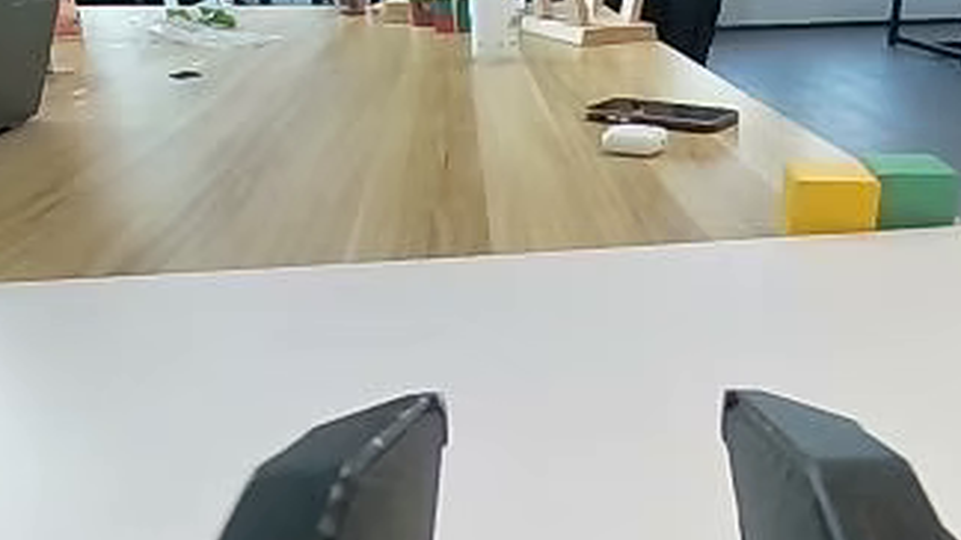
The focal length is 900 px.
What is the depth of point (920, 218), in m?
0.52
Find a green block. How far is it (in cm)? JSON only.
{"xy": [920, 188], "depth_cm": 51.2}
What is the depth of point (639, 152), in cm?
71.9
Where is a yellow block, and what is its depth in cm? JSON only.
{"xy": [829, 197], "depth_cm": 50.8}
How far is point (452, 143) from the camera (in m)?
0.75
